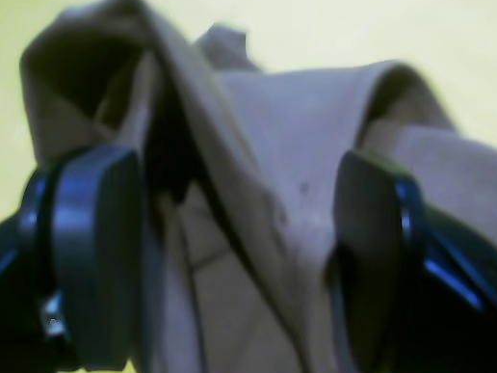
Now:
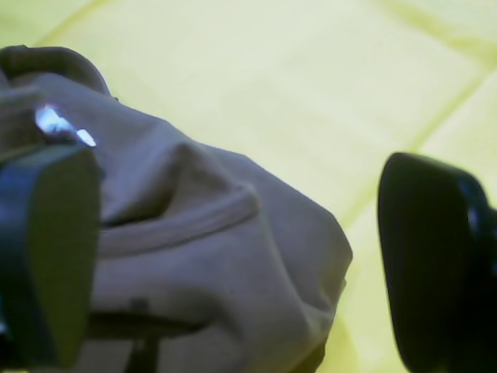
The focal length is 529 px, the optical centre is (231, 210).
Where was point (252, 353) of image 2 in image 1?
hidden
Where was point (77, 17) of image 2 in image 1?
out of view
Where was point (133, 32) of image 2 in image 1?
out of view
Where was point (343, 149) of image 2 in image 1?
out of view
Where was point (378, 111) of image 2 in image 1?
out of view
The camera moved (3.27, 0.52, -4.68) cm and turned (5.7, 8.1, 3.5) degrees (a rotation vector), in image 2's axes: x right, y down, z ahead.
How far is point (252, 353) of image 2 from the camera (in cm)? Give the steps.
In image 1: hidden, so can't triangulate
Estimated depth ~ 19.9 cm
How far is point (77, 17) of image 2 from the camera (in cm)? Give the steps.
In image 1: out of view, so can't triangulate
Estimated depth ~ 36.5 cm
